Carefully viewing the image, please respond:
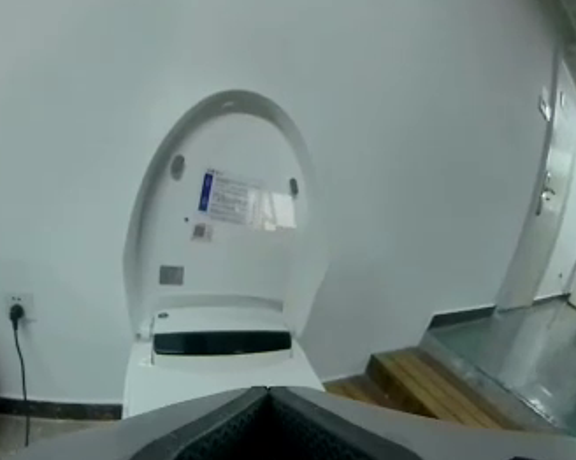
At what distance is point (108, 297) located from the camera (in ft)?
1.869

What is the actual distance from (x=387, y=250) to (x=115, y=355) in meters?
0.948

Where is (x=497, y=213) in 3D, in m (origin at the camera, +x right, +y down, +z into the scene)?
(1.122, -0.110, 1.252)

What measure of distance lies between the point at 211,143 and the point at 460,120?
0.962 m

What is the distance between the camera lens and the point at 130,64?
18.35 inches

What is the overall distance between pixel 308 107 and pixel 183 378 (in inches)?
26.96

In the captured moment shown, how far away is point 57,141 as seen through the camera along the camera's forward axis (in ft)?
1.439

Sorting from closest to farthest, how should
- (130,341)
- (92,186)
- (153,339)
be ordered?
1. (153,339)
2. (92,186)
3. (130,341)

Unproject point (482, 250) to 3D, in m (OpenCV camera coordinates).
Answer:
(1.035, 0.087, 1.269)

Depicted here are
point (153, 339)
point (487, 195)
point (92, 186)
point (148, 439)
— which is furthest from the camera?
point (487, 195)

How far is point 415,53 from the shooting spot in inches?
30.13

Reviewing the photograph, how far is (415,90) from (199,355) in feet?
3.221

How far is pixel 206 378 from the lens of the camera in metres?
0.443

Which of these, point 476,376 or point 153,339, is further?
point 476,376

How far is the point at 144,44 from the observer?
1.532 feet

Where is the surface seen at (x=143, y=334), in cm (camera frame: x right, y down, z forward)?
(-28.9, 20.7, 45.7)

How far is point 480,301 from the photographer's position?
1.450 m

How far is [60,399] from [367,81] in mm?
1351

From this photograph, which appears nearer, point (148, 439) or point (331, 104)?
point (148, 439)

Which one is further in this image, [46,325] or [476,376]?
[476,376]

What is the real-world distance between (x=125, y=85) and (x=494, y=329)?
209.8cm

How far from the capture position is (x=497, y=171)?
3.777 feet

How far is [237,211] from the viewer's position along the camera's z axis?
0.571 meters
